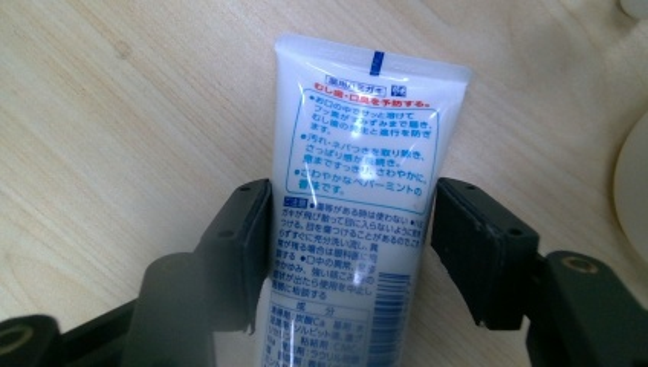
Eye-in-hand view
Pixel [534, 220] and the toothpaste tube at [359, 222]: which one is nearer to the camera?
the toothpaste tube at [359, 222]
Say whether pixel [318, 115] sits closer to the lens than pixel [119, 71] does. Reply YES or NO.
YES
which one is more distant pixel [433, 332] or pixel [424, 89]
pixel [433, 332]
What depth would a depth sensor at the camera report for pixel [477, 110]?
113 millimeters
